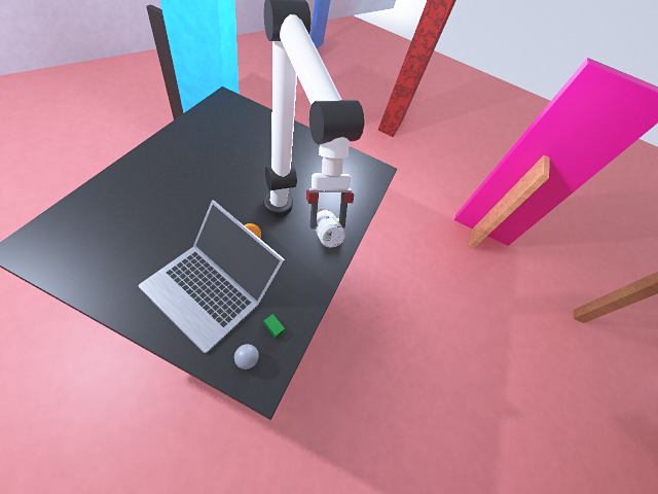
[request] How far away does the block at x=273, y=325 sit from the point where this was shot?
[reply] About 956 mm.
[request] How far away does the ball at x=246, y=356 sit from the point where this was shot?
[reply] About 855 mm.
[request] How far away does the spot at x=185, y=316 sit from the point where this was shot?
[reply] About 934 mm.
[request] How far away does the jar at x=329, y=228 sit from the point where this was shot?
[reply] About 724 mm.
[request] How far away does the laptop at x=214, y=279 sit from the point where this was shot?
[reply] About 1013 mm.
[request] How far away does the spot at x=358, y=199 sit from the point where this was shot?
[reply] About 1349 mm.
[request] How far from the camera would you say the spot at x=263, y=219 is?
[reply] About 1194 mm.
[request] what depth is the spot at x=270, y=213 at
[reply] About 1202 mm.
